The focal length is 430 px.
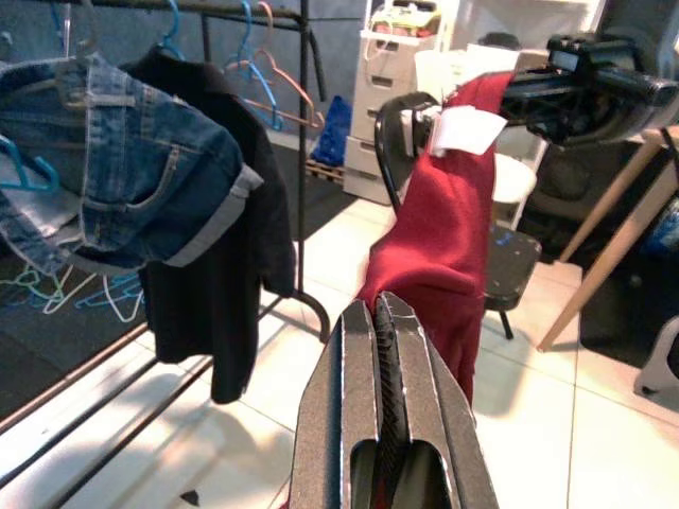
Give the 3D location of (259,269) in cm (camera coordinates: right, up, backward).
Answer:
(-14.3, -2.9, -72.3)

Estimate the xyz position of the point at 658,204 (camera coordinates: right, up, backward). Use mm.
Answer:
(759, 117, -1042)

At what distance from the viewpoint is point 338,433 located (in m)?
0.067

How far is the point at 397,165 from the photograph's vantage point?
96.8 cm

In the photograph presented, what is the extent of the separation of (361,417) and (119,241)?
23.61 inches

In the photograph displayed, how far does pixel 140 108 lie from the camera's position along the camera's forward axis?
0.543m

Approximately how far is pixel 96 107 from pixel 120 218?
5.51 inches

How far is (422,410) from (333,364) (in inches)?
0.72

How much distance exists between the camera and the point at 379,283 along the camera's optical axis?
0.125 metres

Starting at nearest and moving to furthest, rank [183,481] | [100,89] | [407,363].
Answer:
[407,363] < [100,89] < [183,481]

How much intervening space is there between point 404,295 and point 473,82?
0.138 metres

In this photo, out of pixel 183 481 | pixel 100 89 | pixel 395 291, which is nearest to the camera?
pixel 395 291

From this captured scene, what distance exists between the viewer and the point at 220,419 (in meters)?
1.015

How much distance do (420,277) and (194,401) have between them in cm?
106.7

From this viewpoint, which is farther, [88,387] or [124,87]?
[88,387]

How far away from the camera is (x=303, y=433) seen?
0.069 metres

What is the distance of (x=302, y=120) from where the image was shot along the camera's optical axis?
0.983m

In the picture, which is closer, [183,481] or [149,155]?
[149,155]

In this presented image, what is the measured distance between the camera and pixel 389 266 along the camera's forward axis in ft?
0.418

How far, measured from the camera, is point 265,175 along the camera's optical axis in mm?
665

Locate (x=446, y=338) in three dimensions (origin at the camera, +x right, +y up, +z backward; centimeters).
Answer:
(3.2, -2.8, -13.9)

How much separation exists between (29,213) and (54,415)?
63.6 centimetres

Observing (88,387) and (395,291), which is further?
(88,387)
